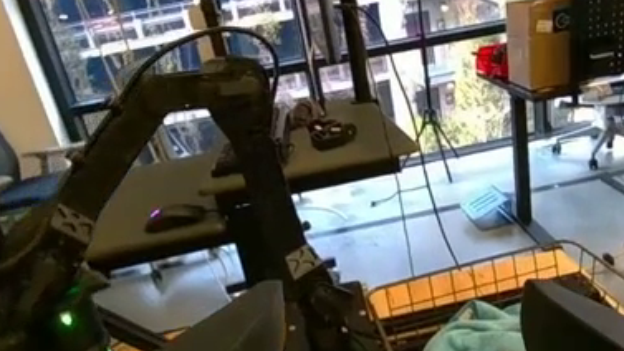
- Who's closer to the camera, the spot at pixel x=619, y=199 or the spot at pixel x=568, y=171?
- It's the spot at pixel x=619, y=199.
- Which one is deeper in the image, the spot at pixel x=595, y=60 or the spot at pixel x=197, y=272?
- That would be the spot at pixel x=197, y=272.
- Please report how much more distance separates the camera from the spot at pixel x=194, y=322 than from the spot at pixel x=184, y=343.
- About 8.2 feet.
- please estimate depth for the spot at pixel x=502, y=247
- 8.7 feet, roughly.
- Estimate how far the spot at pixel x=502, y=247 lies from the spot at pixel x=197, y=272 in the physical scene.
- It comes to 5.5 feet.
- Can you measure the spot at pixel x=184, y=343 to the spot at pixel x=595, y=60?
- It's about 8.0 feet.
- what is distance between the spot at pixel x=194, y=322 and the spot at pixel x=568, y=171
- Straight line: 8.1 feet.
